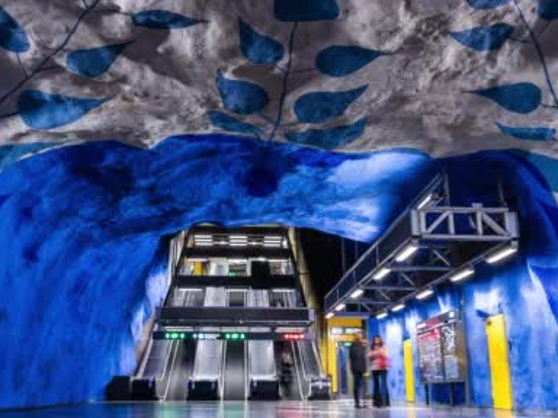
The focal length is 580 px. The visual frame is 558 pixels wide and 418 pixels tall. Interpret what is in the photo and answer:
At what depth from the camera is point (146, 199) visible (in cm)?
1251

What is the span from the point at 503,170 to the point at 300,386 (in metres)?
14.1

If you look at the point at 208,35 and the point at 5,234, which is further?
the point at 5,234

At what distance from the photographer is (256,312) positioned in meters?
23.6

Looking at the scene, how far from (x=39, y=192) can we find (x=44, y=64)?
337 centimetres

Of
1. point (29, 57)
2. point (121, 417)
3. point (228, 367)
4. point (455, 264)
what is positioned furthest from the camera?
point (228, 367)

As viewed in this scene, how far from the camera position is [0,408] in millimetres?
11119

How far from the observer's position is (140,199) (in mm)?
12428

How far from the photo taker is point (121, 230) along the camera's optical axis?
45.5ft

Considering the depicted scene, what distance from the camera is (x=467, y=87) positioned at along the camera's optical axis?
340 inches

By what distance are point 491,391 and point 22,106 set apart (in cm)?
1123

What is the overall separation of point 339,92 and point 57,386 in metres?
11.3

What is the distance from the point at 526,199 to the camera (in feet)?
36.7

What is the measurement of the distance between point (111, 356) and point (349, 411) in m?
11.6

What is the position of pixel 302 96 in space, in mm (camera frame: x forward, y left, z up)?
(8863, -363, 1719)

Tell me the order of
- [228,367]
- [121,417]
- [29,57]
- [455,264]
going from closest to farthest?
[29,57], [121,417], [455,264], [228,367]

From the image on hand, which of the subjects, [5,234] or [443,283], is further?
[443,283]

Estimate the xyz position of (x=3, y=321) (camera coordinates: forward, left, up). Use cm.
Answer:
(1074, 522, -213)

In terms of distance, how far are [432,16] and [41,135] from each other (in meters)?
6.04

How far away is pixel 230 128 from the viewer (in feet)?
32.2

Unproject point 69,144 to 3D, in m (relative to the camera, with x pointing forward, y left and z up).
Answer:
(9.48, 3.48, 1.07)

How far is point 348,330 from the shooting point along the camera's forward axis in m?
27.0

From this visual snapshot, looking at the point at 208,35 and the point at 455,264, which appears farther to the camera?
the point at 455,264
